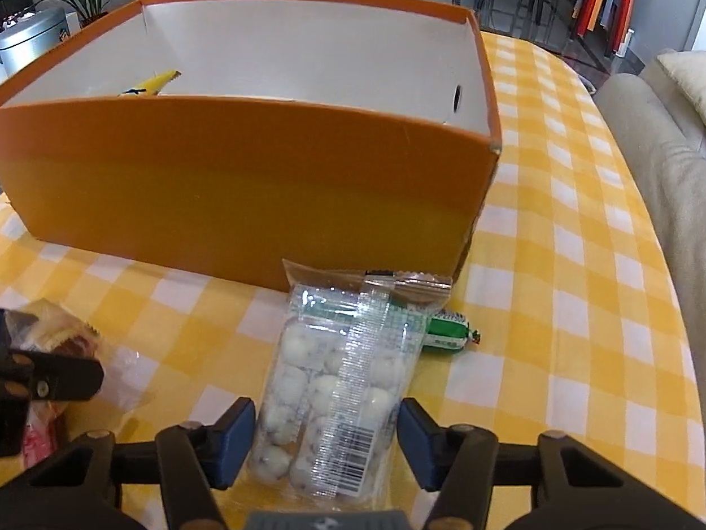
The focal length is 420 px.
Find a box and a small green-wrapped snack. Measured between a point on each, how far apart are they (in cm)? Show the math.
Box: at (232, 181), depth ≈ 17.2 cm
Small green-wrapped snack: at (450, 334), depth ≈ 19.8 cm
Offset across the image ≈ 12.0 cm
Depth offset = 19.8 − 17.2 = 2.6 cm
Straight-line distance = √(offset across the image² + depth offset²) = √(12.0² + 2.6²) = 12.3 cm
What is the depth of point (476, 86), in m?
0.20
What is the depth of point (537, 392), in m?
0.20
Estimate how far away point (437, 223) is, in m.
0.17
